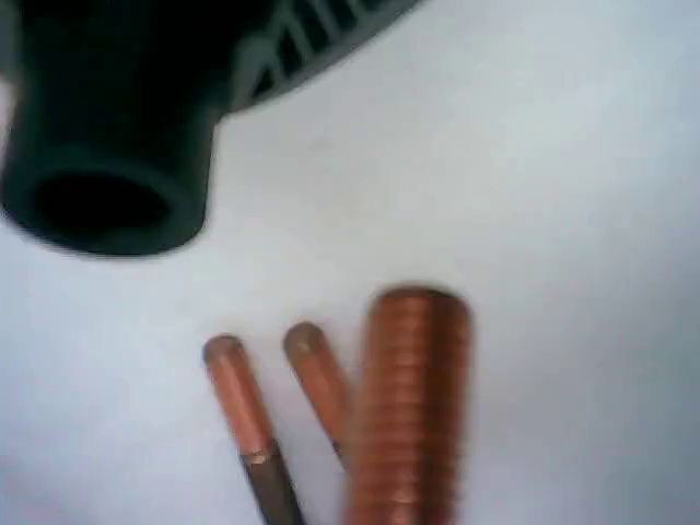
depth at point 277,483 = 179 mm.
point 279,483 depth (from camera) = 180 mm.
